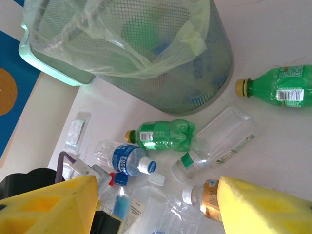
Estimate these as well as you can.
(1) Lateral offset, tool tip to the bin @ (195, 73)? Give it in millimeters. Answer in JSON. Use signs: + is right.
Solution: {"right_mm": 59}
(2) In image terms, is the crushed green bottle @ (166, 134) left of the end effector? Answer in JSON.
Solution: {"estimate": false}
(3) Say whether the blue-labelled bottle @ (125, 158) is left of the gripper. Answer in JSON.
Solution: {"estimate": true}
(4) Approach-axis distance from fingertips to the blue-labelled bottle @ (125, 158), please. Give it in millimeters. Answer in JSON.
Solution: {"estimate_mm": 236}
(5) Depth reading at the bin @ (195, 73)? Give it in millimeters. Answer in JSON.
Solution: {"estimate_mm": 301}
